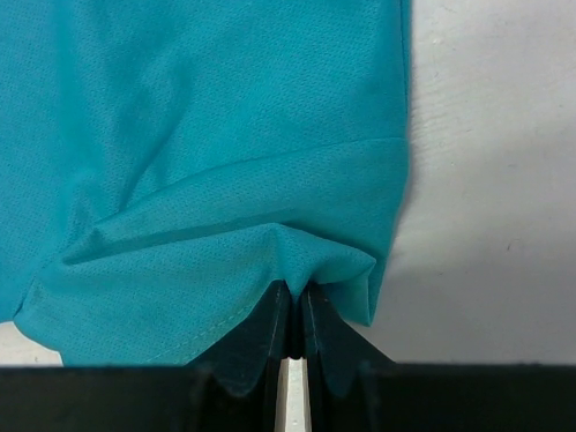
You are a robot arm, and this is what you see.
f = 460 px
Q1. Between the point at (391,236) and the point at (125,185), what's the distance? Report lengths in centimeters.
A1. 11.3

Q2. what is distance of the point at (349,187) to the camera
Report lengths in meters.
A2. 0.169

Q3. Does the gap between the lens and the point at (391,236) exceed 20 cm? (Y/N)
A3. N

